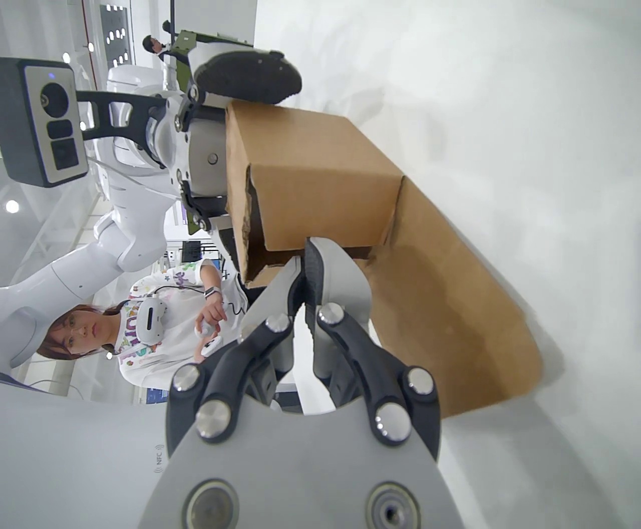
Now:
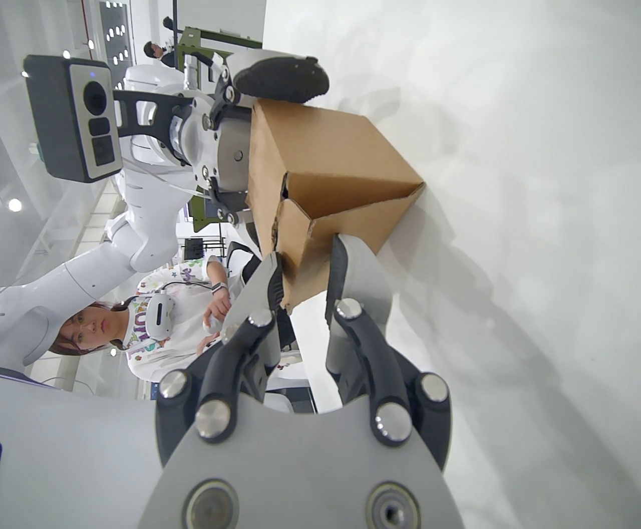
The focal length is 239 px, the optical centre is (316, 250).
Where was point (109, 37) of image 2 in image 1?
[109, 40]
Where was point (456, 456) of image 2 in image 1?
hidden
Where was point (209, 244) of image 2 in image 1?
[207, 247]
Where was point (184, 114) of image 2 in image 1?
[159, 116]
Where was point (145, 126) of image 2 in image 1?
[120, 128]
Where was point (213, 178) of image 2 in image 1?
[185, 182]
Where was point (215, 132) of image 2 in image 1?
[186, 134]
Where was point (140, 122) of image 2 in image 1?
[115, 124]
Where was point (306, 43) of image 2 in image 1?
[293, 44]
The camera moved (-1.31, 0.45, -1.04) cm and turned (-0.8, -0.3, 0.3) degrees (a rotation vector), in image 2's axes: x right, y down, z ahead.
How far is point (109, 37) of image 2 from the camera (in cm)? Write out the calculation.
Same point in image 1: (109, 40)
Lens distortion: too large to triangulate
Depth by eye ≈ 402.4 cm
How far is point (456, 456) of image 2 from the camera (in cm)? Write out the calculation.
Same point in image 1: hidden, so can't triangulate
Depth by eye ≈ 11.8 cm
